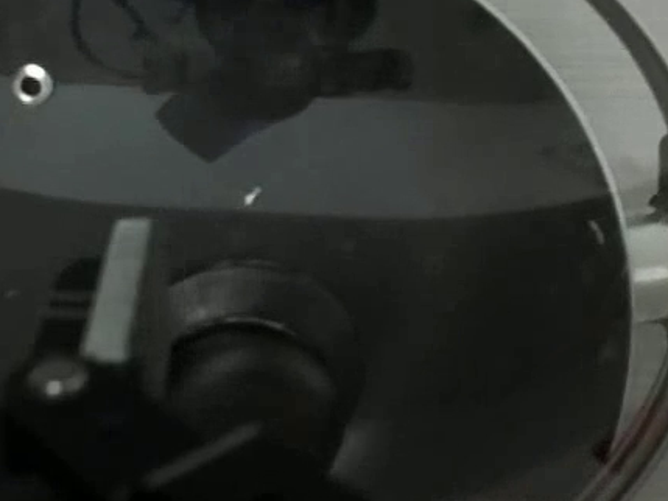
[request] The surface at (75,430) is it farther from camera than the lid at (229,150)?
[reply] nope
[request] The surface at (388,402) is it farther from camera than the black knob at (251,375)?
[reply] yep
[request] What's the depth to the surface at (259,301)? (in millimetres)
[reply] 258 mm
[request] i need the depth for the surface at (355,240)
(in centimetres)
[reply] 28.6 cm
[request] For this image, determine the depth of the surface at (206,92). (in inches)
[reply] 10.5 in
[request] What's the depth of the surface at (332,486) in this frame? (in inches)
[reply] 3.8 in
